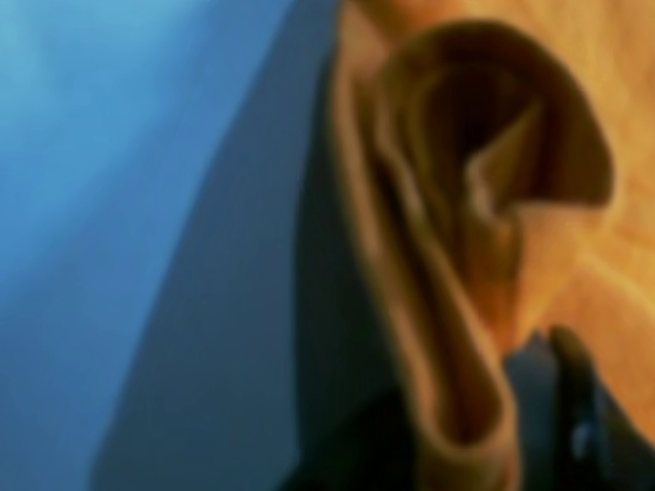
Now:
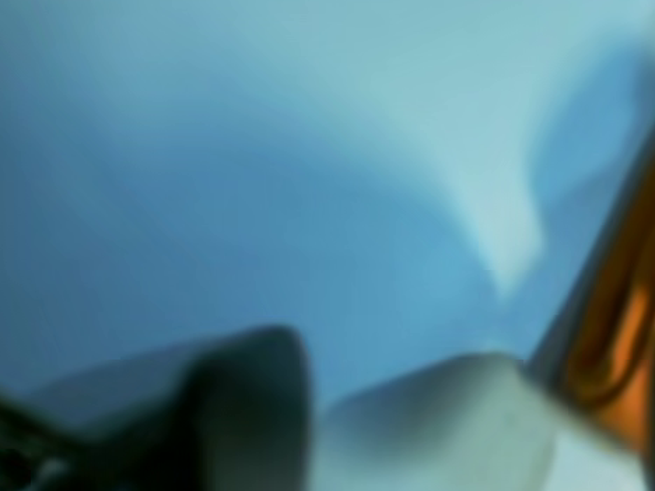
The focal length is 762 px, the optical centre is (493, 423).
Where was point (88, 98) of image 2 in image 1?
out of view
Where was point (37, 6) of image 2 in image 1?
out of view
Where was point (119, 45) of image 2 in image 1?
out of view
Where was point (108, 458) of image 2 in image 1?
on the gripper
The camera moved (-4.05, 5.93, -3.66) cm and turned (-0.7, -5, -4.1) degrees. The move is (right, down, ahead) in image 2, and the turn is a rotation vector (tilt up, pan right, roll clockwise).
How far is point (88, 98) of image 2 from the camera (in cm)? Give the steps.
Match in image 1: out of view, so can't triangulate
Depth ≈ 10.7 cm
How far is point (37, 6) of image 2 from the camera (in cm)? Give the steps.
Match in image 1: out of view, so can't triangulate
Depth ≈ 10.4 cm
